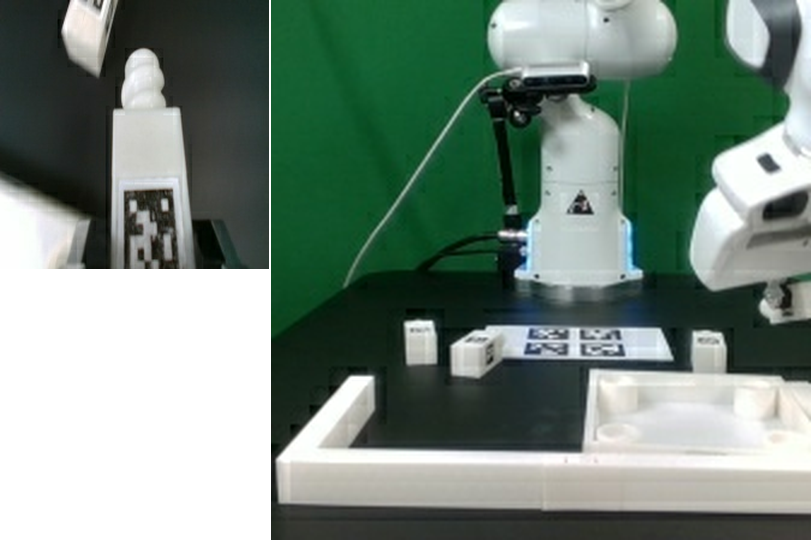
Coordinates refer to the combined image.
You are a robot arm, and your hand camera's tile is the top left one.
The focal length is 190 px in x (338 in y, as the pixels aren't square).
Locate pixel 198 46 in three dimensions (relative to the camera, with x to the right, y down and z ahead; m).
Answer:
(0.067, -0.052, 0.204)

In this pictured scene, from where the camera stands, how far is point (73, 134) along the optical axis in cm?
17.3

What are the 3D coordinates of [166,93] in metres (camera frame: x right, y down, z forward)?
(0.030, -0.022, 0.191)

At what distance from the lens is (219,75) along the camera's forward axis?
0.204m

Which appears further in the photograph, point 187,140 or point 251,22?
point 251,22

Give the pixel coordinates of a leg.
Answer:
(150, 144)

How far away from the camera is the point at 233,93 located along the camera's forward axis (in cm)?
20.3

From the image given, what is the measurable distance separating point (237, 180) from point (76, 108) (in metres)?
0.163

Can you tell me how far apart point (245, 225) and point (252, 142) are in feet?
0.162

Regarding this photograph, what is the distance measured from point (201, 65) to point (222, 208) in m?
0.085

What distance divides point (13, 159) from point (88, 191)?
2.55 inches

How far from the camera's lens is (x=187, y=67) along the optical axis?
0.199 metres

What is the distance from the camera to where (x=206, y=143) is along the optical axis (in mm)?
192

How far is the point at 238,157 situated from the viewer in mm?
195

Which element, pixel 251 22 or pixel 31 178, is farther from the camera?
pixel 251 22

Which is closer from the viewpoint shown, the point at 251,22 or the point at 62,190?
the point at 62,190

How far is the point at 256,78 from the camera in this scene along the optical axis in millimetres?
210

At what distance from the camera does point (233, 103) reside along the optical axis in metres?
0.202
